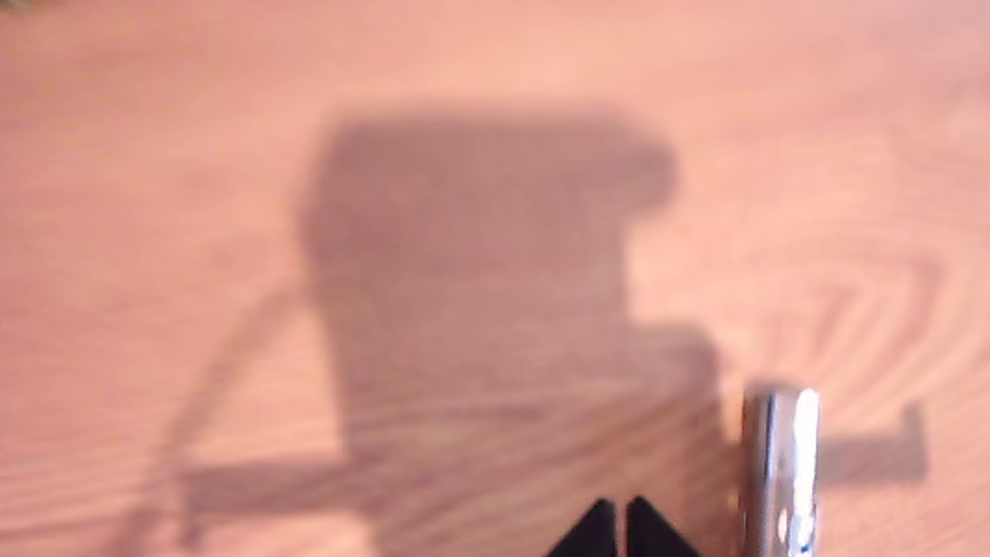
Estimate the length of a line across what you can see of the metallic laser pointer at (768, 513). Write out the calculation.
Physical size ≈ 1.8 cm
Edge pixels: (740, 512), (816, 515)
Size in pixels = √((816 - 740)² + (515 - 512)²) = 76 px
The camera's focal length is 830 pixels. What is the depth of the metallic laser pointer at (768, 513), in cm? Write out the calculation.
Depth = focal length · physical size / size in pixels = 830 · 1.8 / 76 = 19.7 cm
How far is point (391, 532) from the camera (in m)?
0.21
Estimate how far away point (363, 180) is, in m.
0.22
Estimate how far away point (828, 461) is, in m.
0.22
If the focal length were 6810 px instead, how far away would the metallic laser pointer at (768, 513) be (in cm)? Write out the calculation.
Depth = focal length · physical size / size in pixels = 6810 · 1.8 / 76 = 161.3 cm
